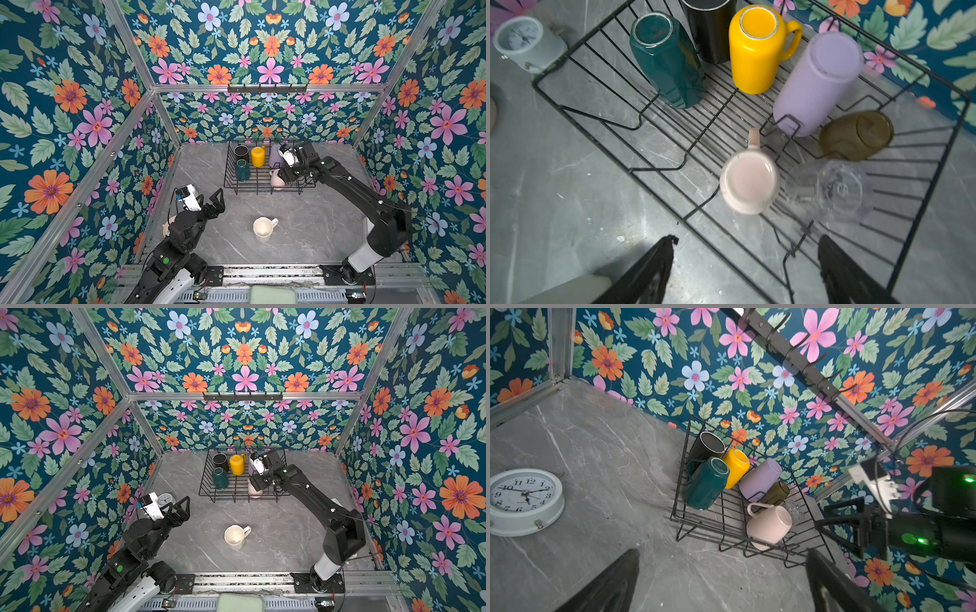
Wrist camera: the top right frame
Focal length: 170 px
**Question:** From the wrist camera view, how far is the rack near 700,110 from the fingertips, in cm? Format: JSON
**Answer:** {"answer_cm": 26.8}

